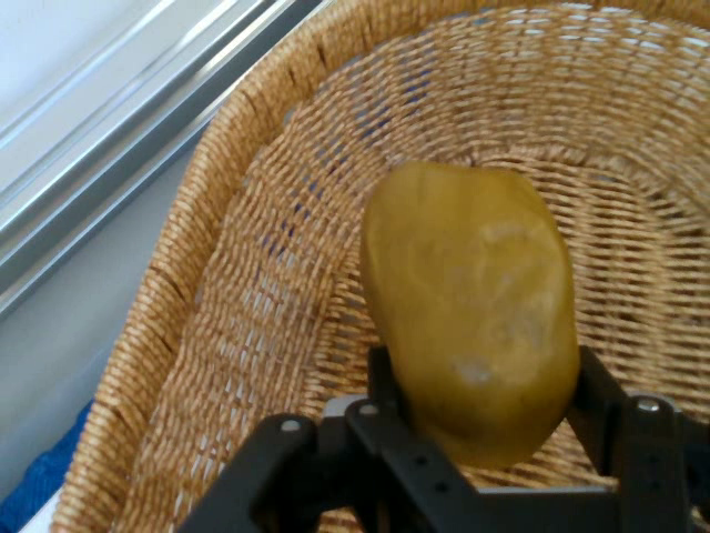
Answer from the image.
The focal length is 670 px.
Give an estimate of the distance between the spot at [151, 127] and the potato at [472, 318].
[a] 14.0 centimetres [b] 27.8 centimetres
b
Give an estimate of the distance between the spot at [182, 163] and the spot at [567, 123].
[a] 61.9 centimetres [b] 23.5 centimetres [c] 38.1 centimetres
b
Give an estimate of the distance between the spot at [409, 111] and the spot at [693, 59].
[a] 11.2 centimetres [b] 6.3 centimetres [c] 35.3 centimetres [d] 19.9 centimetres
a
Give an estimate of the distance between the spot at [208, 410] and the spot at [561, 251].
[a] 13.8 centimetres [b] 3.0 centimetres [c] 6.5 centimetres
a
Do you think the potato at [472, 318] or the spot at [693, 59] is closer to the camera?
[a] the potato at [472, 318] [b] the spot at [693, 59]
a
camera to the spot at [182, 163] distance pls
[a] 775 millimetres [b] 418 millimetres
b
